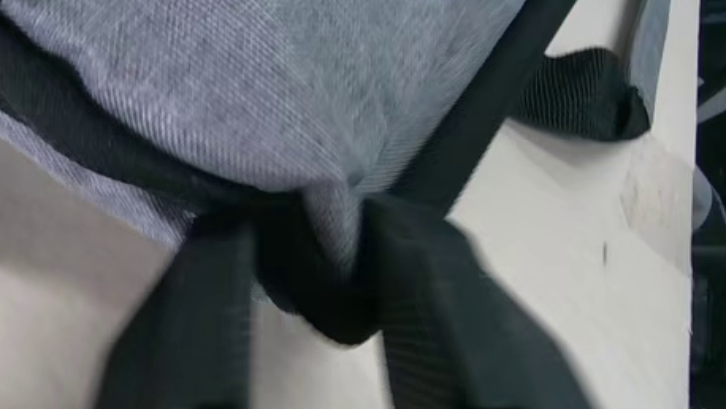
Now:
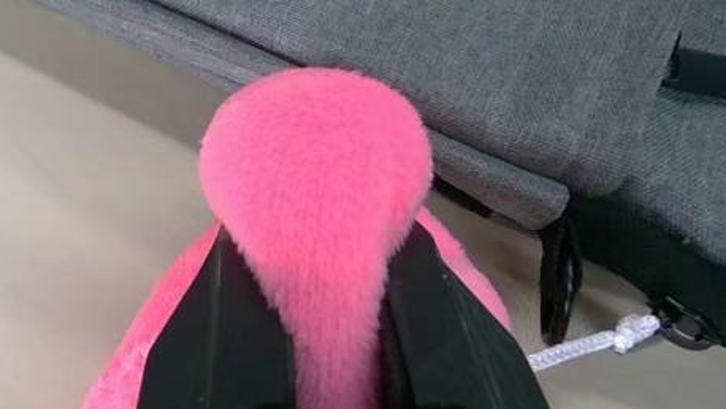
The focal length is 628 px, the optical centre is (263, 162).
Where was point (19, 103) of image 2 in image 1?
out of view
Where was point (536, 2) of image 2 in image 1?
out of view
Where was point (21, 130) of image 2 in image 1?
out of view
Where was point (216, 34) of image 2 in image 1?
out of view
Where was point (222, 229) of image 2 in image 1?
out of view
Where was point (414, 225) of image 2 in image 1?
on the gripper
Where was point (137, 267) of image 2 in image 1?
out of view
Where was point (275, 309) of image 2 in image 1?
out of view
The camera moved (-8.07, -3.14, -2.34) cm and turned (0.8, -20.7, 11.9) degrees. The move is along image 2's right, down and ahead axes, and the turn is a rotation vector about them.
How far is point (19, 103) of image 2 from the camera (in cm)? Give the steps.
Match in image 1: out of view, so can't triangulate
Depth by eye ≈ 17.8 cm
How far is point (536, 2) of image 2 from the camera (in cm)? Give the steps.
Match in image 1: out of view, so can't triangulate
Depth by eye ≈ 12.3 cm
